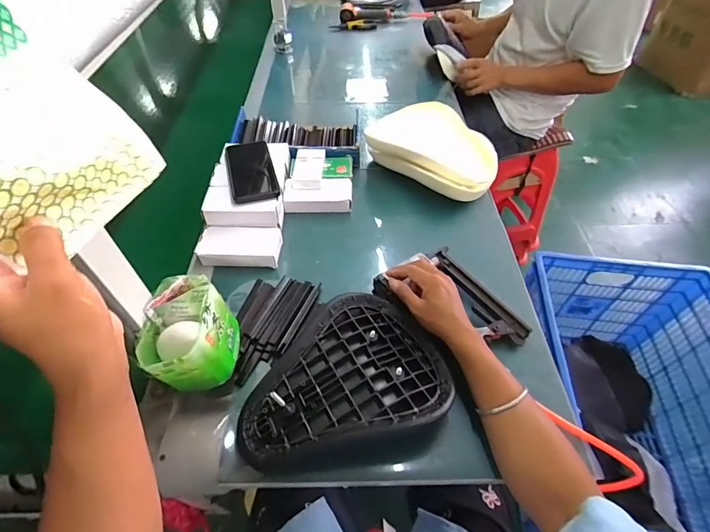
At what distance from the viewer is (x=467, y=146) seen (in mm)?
742

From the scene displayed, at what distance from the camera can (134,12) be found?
41.4 centimetres

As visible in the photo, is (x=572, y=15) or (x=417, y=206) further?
(x=572, y=15)

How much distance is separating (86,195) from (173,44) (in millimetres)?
2481

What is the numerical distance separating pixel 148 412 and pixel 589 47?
1.16 metres

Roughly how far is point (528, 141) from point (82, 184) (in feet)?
3.91

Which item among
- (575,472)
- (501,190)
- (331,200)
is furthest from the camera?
(501,190)

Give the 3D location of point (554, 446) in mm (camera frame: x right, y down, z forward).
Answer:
(210, 190, 398)

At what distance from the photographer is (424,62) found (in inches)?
45.04

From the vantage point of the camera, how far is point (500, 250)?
644 millimetres

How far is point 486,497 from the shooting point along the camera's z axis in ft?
1.89

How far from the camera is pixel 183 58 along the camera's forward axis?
6.792 feet

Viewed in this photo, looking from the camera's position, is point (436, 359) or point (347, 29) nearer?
point (436, 359)

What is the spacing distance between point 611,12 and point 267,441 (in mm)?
1095

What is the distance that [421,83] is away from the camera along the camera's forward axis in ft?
3.88

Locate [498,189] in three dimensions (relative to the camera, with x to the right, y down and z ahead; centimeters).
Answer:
(49.2, -26.2, 129.4)

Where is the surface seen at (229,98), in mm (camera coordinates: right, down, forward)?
(-558, -746, 1681)

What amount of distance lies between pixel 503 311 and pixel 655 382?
1082 millimetres

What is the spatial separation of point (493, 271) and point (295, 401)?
0.40 meters

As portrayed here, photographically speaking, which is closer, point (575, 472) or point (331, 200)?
point (575, 472)

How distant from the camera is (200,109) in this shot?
1.11 m

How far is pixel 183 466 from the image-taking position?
0.43 metres

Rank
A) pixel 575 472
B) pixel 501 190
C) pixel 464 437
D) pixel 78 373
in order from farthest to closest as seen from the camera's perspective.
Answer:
pixel 501 190
pixel 464 437
pixel 575 472
pixel 78 373
